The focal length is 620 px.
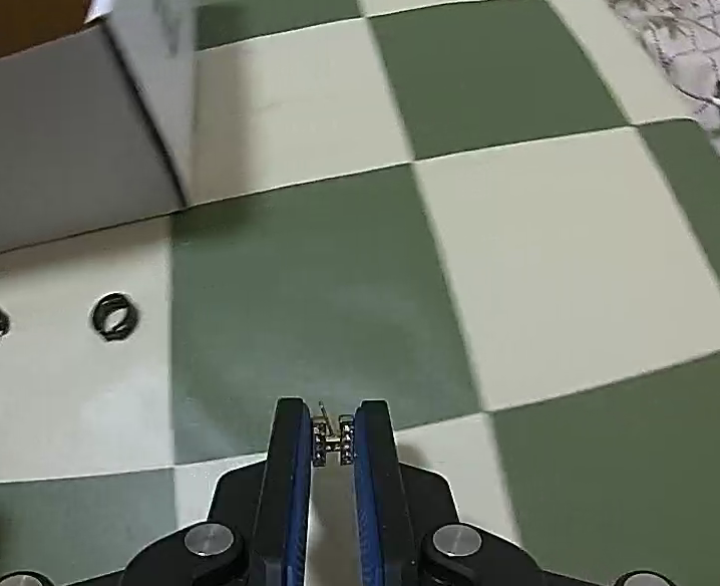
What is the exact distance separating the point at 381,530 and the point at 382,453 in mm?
19

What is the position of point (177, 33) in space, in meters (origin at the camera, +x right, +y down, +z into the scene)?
(-0.059, -0.085, 0.184)

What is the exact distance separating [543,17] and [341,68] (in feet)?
0.264

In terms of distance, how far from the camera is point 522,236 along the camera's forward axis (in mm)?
161

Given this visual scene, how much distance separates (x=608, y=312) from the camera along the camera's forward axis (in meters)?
0.148

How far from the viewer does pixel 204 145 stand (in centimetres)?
18.9

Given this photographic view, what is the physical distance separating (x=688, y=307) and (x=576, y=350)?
0.035 m

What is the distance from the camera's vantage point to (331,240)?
6.54 inches

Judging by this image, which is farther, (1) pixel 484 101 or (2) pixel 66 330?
(1) pixel 484 101

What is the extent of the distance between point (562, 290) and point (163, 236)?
111mm

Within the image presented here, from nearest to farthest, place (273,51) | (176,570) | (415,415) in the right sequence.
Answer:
(176,570) < (415,415) < (273,51)

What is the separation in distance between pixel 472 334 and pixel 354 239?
4.2 cm

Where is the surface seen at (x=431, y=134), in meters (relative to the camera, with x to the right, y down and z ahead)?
(0.022, -0.048, 0.183)

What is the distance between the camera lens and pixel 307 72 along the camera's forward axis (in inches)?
7.99

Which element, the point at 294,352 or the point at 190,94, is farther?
the point at 190,94

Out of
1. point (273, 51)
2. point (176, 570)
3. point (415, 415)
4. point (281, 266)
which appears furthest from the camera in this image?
point (273, 51)

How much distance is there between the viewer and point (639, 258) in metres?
0.155

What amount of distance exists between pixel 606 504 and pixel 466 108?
0.124 metres

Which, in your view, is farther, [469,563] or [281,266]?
[281,266]

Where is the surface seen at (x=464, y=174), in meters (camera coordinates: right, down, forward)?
(0.030, -0.034, 0.174)

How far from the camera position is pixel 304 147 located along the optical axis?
0.606ft

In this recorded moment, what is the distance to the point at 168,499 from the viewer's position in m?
0.134

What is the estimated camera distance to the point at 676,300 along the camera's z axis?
0.147 m
